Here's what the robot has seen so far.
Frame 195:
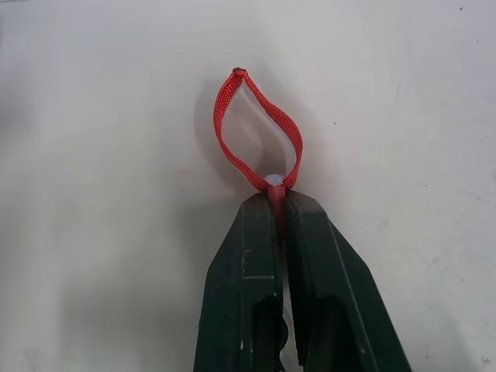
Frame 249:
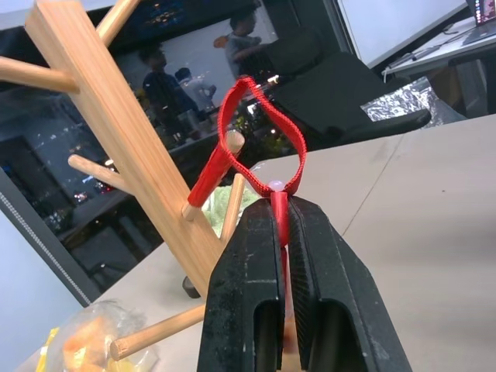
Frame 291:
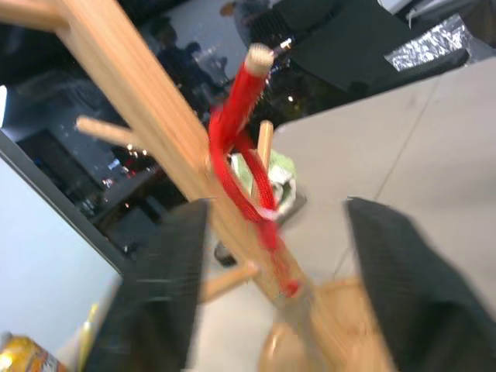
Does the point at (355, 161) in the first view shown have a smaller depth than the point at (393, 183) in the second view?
yes
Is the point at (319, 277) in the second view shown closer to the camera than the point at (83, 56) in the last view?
yes
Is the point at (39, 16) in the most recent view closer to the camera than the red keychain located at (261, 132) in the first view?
no
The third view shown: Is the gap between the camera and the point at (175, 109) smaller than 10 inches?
yes
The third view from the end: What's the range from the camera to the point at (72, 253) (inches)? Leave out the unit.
4.0
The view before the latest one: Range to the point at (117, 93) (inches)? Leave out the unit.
5.9
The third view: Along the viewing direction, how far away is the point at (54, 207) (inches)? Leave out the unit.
29.9
